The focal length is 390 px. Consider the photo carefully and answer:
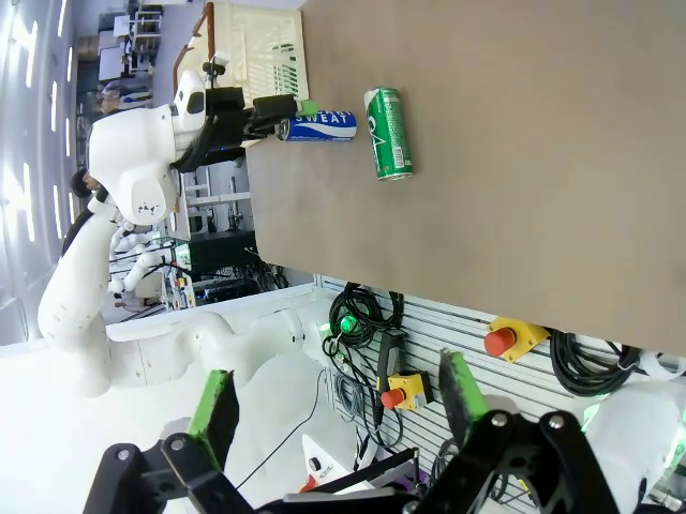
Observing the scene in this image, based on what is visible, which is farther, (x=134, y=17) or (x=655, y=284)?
(x=134, y=17)

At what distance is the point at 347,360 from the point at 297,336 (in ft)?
0.475

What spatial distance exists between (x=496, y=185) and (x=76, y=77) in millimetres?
7482

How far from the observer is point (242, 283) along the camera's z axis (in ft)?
11.552

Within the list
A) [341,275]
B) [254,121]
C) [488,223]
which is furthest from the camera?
[341,275]

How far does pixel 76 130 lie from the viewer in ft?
17.634

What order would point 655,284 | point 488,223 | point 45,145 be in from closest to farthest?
1. point 655,284
2. point 488,223
3. point 45,145

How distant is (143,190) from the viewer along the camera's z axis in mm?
470

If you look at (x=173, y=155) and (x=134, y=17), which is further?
(x=134, y=17)

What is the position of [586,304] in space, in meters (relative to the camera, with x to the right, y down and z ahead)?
(0.268, 0.046, 0.366)

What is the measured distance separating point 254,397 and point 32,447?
46.55 inches

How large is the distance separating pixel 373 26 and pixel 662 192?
0.496 metres

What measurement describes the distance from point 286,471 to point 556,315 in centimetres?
208.6

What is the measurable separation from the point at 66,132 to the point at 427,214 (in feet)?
23.005

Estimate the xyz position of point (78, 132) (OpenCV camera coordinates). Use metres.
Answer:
(-4.617, -2.293, 5.408)

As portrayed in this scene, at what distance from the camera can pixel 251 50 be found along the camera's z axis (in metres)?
0.666

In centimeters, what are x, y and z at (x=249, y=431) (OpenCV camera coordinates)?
(-49.1, 88.5, 187.0)

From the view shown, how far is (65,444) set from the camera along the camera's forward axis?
1.325 metres

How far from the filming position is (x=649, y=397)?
1.218ft

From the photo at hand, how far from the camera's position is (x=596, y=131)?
12.61 inches

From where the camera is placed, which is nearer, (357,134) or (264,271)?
(357,134)

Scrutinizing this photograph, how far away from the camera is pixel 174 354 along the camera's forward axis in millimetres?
804

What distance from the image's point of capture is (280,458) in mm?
2017
